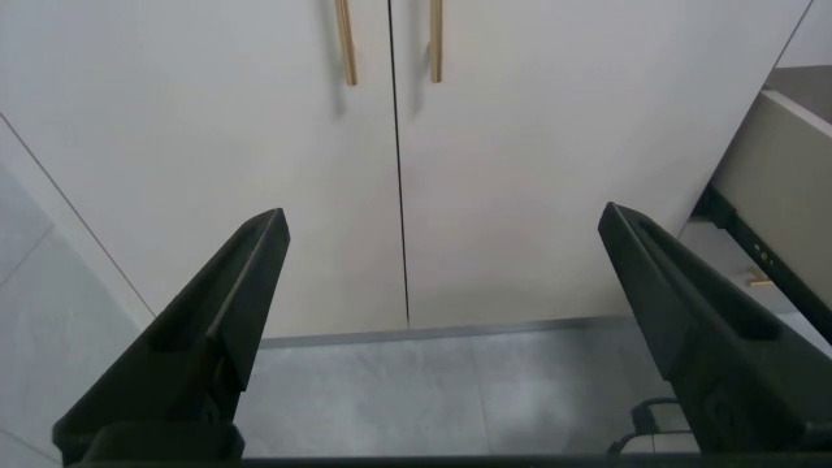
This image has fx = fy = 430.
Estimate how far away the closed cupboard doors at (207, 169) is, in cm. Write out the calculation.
True size ~ 37.9 cm
Edges: (43, 169), (397, 169)
Size in the image = 397 - 43 = 354 px
Distance from the camera = focal length * true size / size in the image = 430 * 37.9 / 354 = 46.0 cm
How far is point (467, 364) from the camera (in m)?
0.754
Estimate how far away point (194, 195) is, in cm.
48.2
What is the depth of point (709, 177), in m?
0.523
